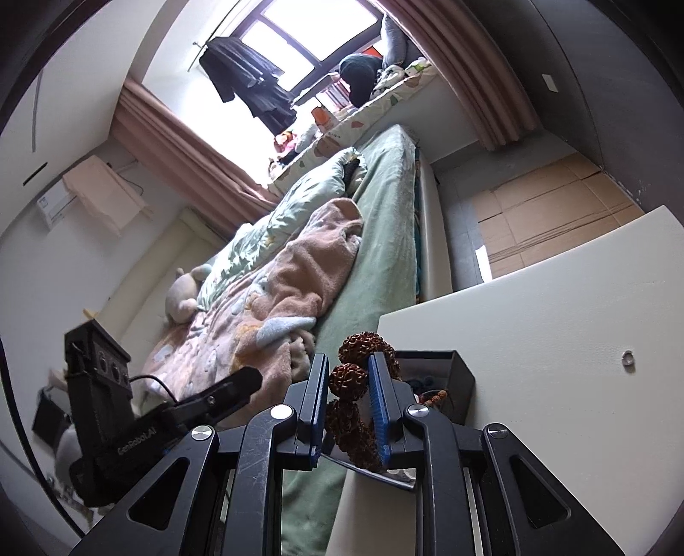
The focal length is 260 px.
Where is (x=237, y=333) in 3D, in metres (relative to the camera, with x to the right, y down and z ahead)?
(-0.192, 0.069, 0.438)

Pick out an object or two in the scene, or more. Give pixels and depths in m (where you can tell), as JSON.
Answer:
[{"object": "brown bead bracelet", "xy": [349, 377]}, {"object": "small ring", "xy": [627, 358]}, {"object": "box", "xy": [460, 374], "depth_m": 0.190}]

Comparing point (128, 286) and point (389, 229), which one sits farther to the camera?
point (128, 286)

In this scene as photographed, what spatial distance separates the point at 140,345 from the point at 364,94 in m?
2.414

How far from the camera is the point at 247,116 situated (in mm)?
1939

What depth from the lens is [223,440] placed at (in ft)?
0.214

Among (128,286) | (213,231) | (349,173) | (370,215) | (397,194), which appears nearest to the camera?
(370,215)

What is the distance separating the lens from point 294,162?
169.9 centimetres

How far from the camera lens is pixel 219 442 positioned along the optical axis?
64 millimetres

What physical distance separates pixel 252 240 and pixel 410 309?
3.277 feet

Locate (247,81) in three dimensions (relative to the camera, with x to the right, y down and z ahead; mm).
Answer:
(-754, -1628, 1416)

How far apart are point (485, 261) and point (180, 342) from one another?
158.2 centimetres

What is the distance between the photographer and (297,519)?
22.1 cm

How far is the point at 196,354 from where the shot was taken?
88.8cm

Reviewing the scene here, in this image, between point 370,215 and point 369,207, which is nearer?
point 370,215

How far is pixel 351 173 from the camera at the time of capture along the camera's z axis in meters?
0.868

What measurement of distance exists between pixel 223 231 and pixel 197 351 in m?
1.599

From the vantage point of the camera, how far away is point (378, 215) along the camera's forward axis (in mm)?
611
